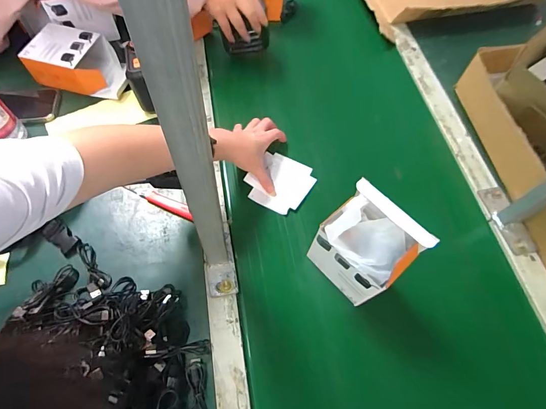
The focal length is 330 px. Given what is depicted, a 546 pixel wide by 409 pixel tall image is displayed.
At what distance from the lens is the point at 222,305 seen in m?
0.44

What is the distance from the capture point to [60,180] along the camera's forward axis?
9.36 inches

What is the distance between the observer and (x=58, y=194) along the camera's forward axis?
0.787 feet

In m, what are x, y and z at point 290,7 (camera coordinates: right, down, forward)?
(0.037, -0.446, 0.744)

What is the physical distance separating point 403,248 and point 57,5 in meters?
0.71

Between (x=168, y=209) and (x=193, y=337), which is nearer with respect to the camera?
(x=193, y=337)

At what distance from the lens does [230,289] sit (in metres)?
0.45

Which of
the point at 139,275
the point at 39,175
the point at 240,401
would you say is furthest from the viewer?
the point at 139,275

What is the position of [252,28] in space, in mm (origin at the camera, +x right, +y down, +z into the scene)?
(-37, -312, 579)

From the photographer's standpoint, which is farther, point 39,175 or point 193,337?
point 193,337

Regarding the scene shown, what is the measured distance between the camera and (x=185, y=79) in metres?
0.18

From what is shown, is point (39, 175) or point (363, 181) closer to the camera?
point (39, 175)

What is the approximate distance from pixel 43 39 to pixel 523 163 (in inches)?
33.22

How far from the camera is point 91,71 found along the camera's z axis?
0.56 m

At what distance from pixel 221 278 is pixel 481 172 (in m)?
0.46

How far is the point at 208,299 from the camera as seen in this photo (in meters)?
0.44

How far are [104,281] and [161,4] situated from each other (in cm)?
40.1

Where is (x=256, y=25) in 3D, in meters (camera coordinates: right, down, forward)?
(-0.030, -0.317, 0.578)

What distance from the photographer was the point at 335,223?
36.8 cm

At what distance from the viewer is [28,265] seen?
17.07 inches

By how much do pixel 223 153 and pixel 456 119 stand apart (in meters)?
0.45

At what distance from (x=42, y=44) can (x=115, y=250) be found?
0.41m

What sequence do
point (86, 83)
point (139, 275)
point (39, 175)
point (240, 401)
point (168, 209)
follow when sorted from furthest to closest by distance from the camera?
point (86, 83), point (168, 209), point (139, 275), point (240, 401), point (39, 175)
